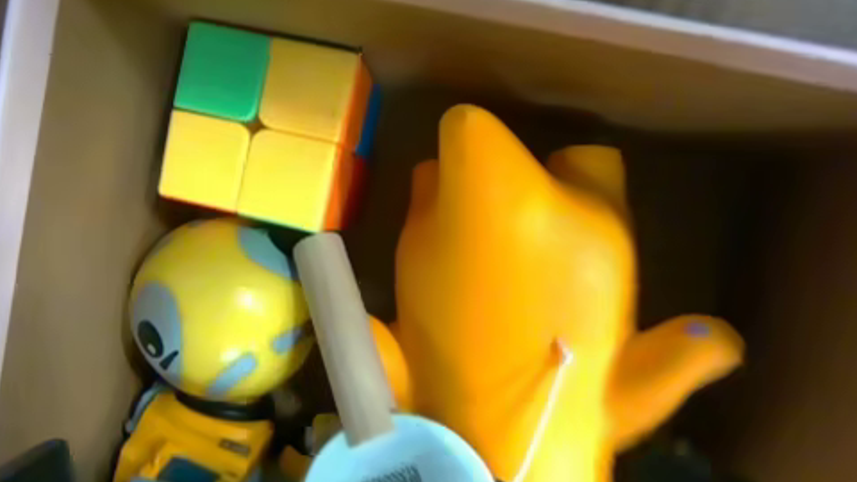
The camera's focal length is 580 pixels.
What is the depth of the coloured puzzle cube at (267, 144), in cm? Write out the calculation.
Physical size ≈ 4.9 cm
Opposite edges: (253, 216), (288, 39)
Size in pixels = √((288 - 253)² + (216 - 39)²) = 180 px
Distance = focal length · physical size / size in pixels = 580 · 4.9 / 180 = 15.8 cm
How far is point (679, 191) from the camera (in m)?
0.188
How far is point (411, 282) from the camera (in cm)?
15.6
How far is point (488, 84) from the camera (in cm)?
16.3
